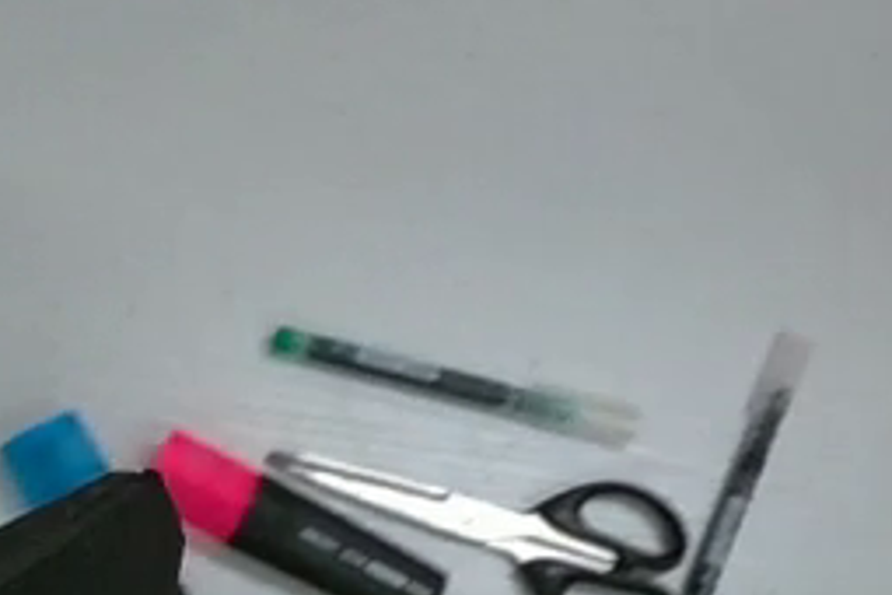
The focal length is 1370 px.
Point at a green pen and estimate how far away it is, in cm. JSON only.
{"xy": [536, 404], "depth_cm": 51.3}
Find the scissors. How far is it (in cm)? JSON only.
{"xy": [568, 558], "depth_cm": 49.5}
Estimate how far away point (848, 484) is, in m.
0.570
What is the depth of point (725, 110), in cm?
61.1
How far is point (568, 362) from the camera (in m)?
0.529
